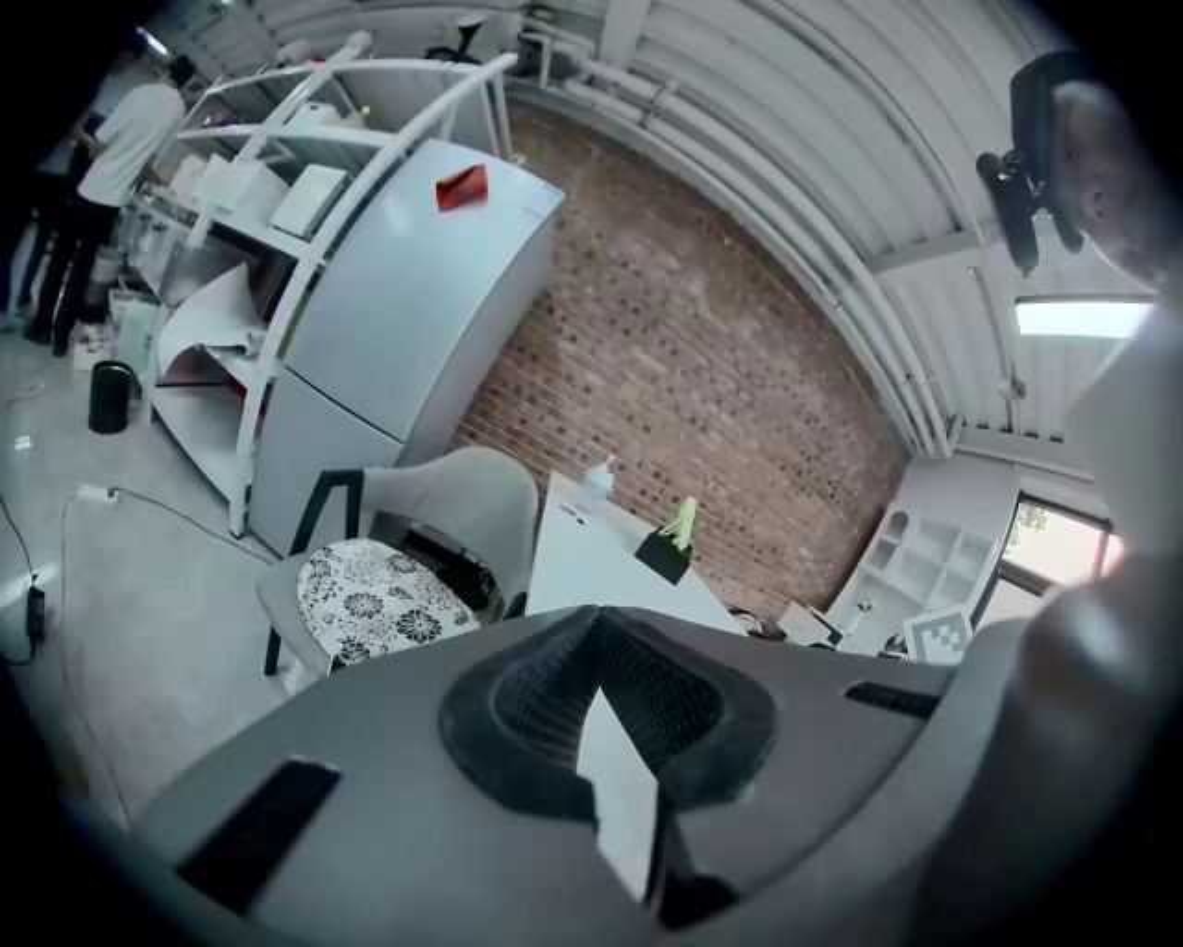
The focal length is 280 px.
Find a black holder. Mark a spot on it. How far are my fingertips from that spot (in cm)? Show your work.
Where the fingertips would meet: pixel (615, 600), depth ~ 11.0 cm
Black holder: pixel (658, 553), depth ~ 73.9 cm
Forward = object depth - fingertip depth = 73.9 - 11.0 = 62.9 cm
Right of the fingertips ~ 16.4 cm
Down from the fingertips ~ 17.3 cm
Straight-line distance = sqrt(forward**2 + right**2 + down**2) = sqrt(62.9**2 + 16.4**2 + 17.3**2) = 67.3 cm
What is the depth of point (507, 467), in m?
0.73
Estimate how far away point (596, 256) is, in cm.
118.6
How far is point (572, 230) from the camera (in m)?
1.14
